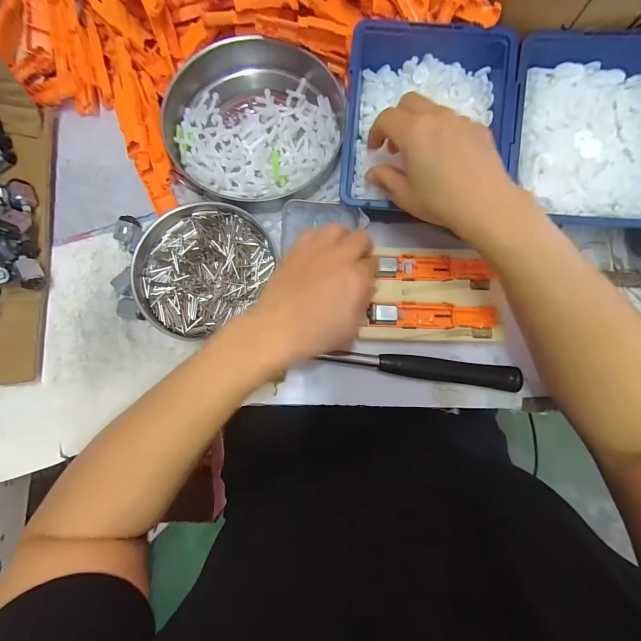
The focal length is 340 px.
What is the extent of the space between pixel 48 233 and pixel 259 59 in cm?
29.0

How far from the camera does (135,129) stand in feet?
1.134

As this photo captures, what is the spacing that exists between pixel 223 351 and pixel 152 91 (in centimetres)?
32.0

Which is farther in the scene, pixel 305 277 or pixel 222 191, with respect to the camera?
pixel 222 191

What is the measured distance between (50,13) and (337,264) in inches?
17.68

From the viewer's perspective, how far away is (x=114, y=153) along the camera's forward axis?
370 millimetres

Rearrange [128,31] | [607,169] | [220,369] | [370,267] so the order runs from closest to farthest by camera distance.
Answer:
1. [220,369]
2. [370,267]
3. [607,169]
4. [128,31]

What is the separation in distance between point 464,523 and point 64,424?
0.429 metres

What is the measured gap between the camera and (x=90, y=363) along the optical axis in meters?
0.329

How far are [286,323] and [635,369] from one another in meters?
0.224

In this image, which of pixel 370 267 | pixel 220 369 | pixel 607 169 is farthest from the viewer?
pixel 607 169

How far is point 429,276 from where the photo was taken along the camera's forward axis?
32.4 cm

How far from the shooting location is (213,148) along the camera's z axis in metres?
0.358

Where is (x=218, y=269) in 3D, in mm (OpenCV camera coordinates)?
(-101, -50, 334)

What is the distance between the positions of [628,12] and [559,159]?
116mm

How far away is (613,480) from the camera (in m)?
0.255

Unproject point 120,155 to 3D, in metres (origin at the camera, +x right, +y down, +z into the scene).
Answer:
(-0.218, -0.180, 0.370)

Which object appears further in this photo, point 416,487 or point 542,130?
point 416,487

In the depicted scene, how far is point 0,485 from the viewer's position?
334 millimetres

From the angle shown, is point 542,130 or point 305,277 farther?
point 542,130

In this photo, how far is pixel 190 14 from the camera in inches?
14.16

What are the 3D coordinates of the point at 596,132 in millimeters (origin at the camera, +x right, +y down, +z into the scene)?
(256, -175, 315)

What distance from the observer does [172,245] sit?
0.344 metres
